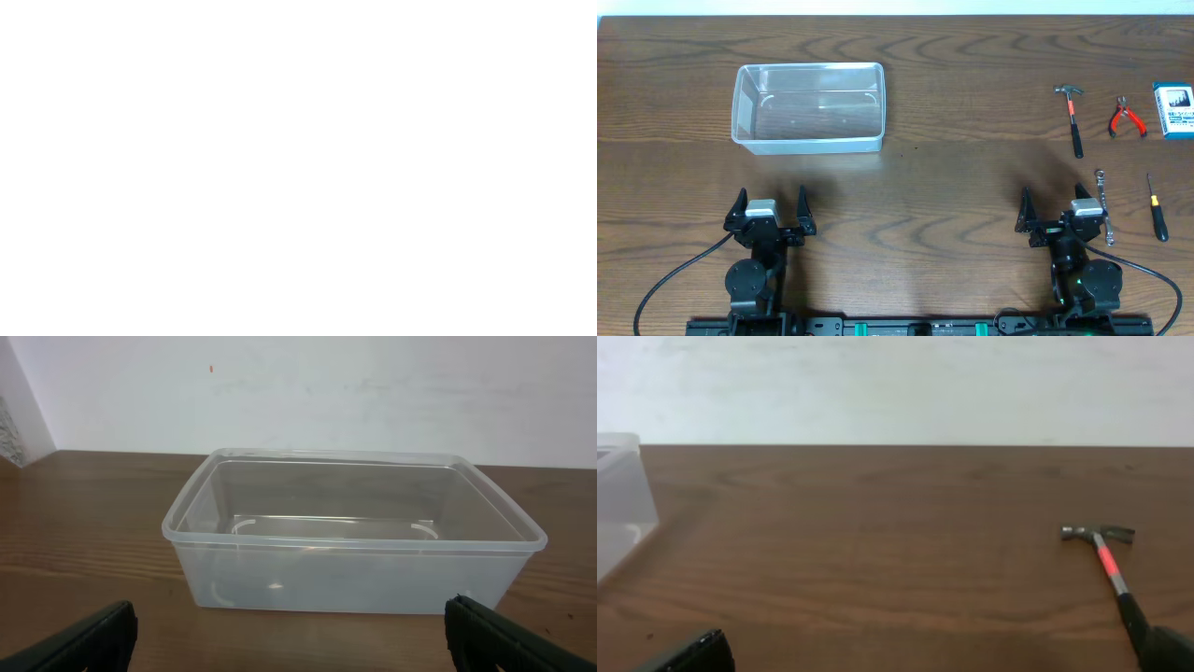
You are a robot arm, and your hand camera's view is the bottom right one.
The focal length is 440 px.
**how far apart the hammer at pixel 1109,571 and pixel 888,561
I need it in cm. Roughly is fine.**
Best guess: 19cm.

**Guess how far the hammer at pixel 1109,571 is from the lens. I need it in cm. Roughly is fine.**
The depth is 35cm.

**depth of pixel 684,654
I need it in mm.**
Around 84mm.

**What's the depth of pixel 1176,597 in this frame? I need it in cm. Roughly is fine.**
Around 33cm.

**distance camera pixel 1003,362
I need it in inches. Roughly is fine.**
Pixel 1003,362 sits about 21in away.

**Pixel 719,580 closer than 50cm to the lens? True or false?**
true

